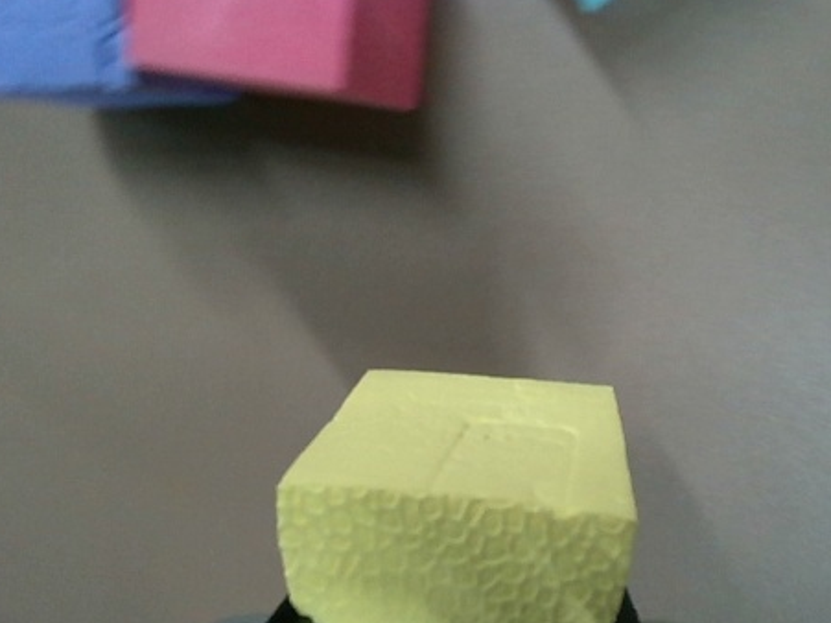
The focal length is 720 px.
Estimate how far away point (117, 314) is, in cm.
26.7
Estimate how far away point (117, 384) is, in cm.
27.4
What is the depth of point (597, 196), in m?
0.230
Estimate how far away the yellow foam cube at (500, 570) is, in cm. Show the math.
Actual span ≈ 5.8 cm
Edge pixels: (286, 570), (627, 570)
Span in pixels = 627 − 286 = 341 px
Depth = focal length × actual span ÷ span in pixels = 720 × 5.8 ÷ 341 = 12.2 cm
